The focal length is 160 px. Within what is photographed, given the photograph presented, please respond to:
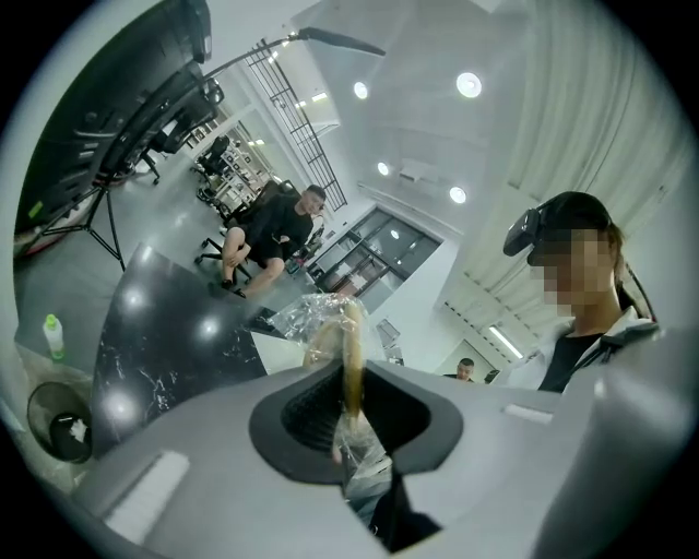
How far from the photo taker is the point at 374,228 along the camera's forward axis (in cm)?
684.3

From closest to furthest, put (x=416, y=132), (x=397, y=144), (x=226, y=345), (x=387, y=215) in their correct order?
(x=226, y=345)
(x=416, y=132)
(x=397, y=144)
(x=387, y=215)

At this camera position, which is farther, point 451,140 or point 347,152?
point 347,152

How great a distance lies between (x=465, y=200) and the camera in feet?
13.575

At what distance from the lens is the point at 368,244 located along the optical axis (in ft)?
21.691

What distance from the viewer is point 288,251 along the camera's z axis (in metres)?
1.425

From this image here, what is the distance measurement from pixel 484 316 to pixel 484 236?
7.319ft

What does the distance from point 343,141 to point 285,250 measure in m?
6.442

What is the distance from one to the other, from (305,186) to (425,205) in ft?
15.174

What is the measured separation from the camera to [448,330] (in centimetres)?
409.2

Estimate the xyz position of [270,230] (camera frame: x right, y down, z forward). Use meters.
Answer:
(-0.633, -0.386, 1.223)

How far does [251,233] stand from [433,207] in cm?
609.7

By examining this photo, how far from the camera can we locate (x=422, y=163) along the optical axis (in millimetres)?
4421

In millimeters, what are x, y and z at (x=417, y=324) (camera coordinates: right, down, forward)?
(1975, 1327, 4456)

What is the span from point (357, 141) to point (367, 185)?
1.977 m

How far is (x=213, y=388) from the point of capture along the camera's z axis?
16.5 cm

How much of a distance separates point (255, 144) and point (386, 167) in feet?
15.160

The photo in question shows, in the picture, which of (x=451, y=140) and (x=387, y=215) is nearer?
(x=451, y=140)

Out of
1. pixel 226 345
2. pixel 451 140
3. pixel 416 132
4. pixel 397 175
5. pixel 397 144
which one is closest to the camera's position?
pixel 226 345

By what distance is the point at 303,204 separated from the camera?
4.127 ft

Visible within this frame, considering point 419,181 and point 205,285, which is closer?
point 205,285

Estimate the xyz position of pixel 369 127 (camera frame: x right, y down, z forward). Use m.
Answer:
(0.726, -5.383, 4.587)

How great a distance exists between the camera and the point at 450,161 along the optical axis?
364.5 cm
